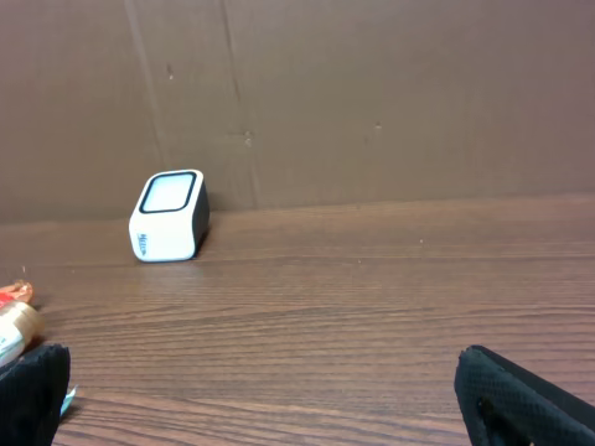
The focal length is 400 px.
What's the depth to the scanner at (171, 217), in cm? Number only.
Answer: 51.2
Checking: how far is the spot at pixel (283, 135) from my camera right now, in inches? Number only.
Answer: 23.9
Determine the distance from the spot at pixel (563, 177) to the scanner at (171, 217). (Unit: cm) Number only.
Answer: 53.0
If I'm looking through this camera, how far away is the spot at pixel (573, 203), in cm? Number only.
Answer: 55.5
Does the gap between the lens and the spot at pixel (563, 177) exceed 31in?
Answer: No.
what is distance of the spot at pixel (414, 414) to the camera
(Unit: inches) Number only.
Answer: 11.5
